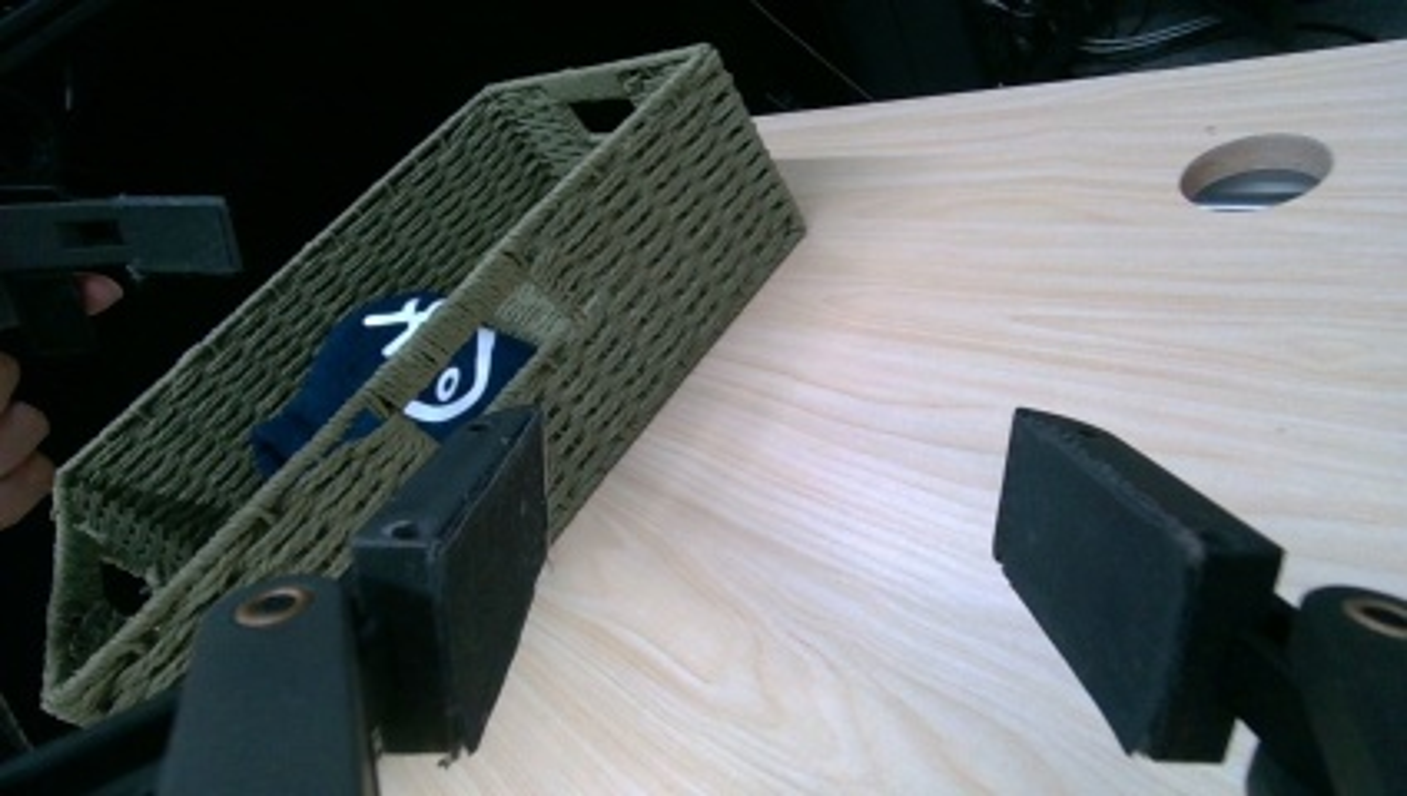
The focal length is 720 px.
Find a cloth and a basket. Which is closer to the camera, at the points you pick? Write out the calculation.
Cloth: pixel (370, 336), depth ≈ 47.5 cm
Basket: pixel (598, 240), depth ≈ 33.9 cm
Depths: 33.9 < 47.5
Answer: basket
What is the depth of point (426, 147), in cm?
52.1
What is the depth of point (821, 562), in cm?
27.5
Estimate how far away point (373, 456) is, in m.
0.291
